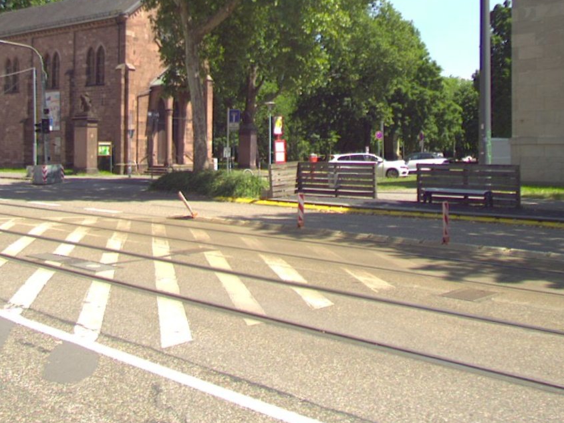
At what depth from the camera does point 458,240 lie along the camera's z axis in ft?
35.5

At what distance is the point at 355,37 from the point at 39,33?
85.0 ft

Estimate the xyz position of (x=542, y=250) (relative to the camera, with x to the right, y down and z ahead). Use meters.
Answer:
(3.63, 0.51, 9.79)

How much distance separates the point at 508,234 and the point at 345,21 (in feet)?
64.2

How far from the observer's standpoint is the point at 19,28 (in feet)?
148

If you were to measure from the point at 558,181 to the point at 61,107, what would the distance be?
31.2 metres

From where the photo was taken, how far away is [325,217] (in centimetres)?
1501

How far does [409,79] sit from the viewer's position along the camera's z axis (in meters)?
65.0

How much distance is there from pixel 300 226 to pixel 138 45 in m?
31.4

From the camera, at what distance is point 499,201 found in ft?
59.5

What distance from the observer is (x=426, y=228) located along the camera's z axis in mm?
13128

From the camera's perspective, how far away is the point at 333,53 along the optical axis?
53.3 m

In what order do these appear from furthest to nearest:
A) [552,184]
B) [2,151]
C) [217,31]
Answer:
1. [2,151]
2. [217,31]
3. [552,184]

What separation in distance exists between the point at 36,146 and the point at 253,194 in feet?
91.1

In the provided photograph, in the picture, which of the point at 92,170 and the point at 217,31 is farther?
the point at 92,170

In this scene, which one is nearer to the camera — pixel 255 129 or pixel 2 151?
pixel 2 151

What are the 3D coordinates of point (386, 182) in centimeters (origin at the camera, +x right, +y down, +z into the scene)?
(400, -113, 2625)

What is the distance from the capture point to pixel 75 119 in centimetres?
3838

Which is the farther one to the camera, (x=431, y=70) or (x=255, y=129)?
(x=431, y=70)

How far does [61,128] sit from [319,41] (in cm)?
2106

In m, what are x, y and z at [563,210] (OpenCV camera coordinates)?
(6.62, -0.06, 16.38)

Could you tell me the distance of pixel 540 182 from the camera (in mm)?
24187

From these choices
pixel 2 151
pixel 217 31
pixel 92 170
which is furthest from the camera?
pixel 2 151
